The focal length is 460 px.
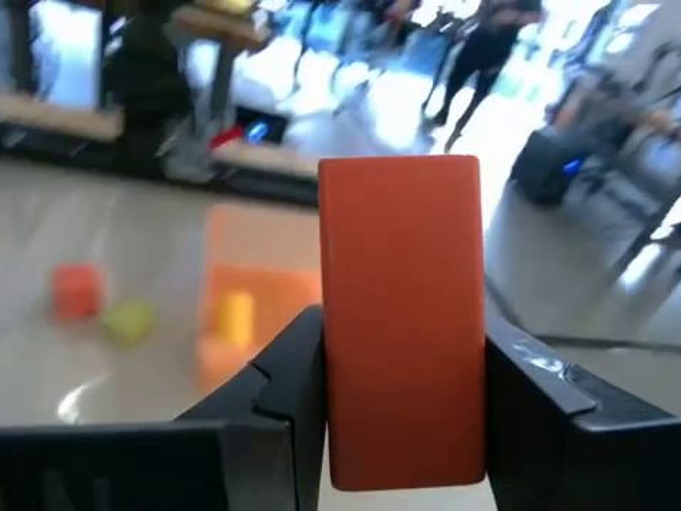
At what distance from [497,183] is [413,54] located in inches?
53.68

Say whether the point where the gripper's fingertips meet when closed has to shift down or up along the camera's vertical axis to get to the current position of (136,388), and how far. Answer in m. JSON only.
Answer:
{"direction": "down", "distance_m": 0.077}

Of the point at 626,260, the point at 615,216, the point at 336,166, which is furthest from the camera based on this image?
the point at 615,216

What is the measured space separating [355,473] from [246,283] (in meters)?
0.381

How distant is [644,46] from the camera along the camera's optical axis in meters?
3.308

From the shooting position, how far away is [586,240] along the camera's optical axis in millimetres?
3009

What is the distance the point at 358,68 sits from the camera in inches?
155.73

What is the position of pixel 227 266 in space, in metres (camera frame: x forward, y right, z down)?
(0.467, -0.112, 0.010)

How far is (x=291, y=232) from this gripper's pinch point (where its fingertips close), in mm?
359

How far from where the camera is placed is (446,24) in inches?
145.24

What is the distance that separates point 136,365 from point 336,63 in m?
3.969

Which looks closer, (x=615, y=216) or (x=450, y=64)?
(x=615, y=216)

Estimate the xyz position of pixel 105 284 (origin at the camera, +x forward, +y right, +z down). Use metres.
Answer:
(0.405, -0.201, 0.025)

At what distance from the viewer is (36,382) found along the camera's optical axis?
318 millimetres

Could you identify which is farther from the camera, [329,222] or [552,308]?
[552,308]

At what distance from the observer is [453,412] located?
8.5 cm

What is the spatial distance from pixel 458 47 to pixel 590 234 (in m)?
1.838

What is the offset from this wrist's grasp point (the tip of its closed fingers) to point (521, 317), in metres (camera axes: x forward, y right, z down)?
(1.952, 0.807, 0.262)

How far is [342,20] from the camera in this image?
3761mm

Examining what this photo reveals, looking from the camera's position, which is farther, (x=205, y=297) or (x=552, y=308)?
(x=552, y=308)

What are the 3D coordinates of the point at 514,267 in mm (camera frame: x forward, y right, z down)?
(2429, 931, 64)

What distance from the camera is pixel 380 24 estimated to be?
3775mm

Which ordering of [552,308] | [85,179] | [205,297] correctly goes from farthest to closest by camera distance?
[552,308]
[85,179]
[205,297]

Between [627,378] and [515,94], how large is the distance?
2655mm

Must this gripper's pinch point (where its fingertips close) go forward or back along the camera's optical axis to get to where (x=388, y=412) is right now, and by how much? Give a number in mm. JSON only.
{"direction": "back", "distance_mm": 23}

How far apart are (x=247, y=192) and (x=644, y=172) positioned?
321.7cm

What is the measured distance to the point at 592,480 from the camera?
56 millimetres
